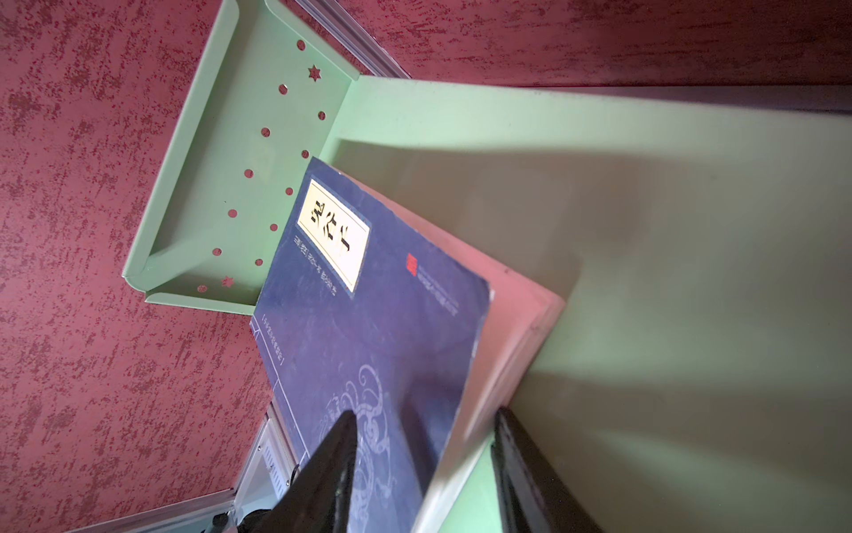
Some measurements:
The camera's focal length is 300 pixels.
The navy book at 368,320 within 2 cm of the fingers' ends? (yes/no)
no
